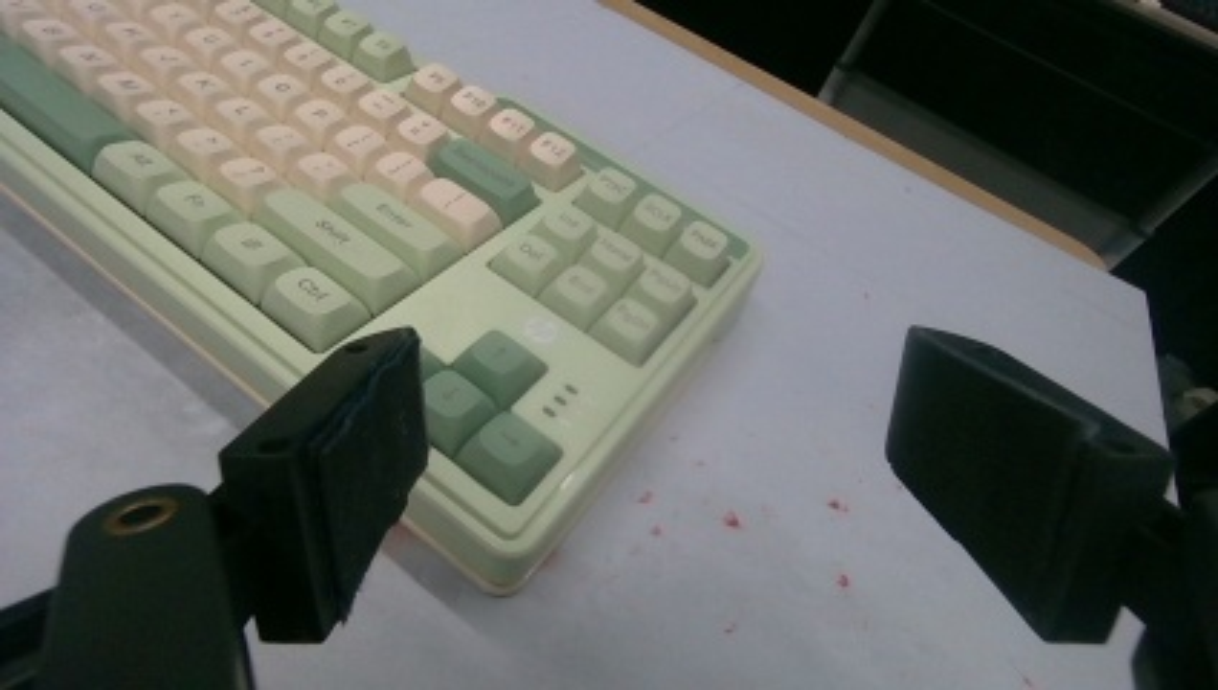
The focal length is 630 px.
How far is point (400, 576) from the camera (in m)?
0.150
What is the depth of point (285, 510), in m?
0.064
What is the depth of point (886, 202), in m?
0.368
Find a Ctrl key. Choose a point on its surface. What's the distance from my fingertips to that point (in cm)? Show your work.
Where the fingertips would meet: at (657, 381), depth ≈ 11.2 cm
Ctrl key: at (311, 306), depth ≈ 16.1 cm
Ahead = object depth − fingertip depth = 16.1 − 11.2 = 4.9 cm
Right of the fingertips ≈ -8.5 cm
Down from the fingertips ≈ -1.6 cm
Distance = √(ahead² + right² + down²) = √(4.9² + (-8.5)² + (-1.6)²) = 9.9 cm
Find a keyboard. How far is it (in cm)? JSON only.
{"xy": [314, 194], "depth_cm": 19.2}
